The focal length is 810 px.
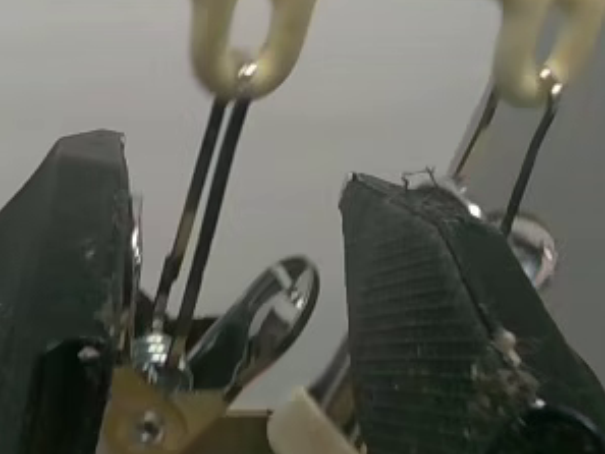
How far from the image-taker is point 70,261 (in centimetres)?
7.0

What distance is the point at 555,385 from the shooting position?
0.226 feet

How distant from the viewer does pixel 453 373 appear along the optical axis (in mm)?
75

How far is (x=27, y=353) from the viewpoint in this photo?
61 mm

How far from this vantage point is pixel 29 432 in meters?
0.061

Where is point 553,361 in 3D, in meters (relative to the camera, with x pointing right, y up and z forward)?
(0.020, -0.011, 0.071)

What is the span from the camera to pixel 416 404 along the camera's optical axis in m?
0.079

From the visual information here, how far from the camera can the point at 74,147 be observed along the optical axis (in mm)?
91

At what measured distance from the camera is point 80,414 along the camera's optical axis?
0.065m

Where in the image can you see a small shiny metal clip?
[198, 357]
